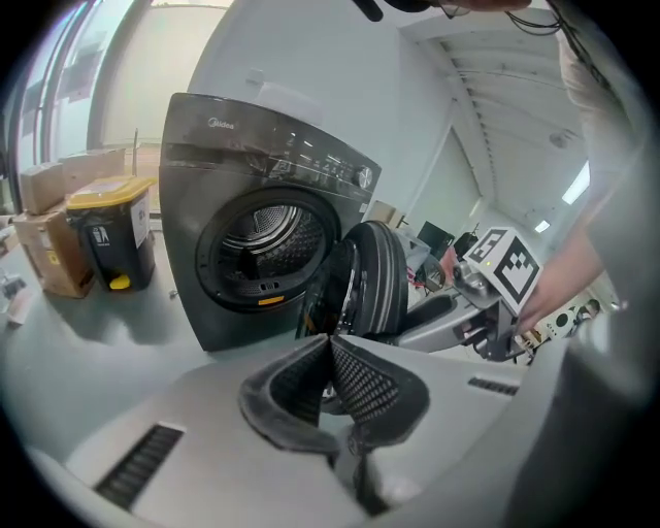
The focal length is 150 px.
the dark grey washing machine at 222,154 camera range:
222 millimetres
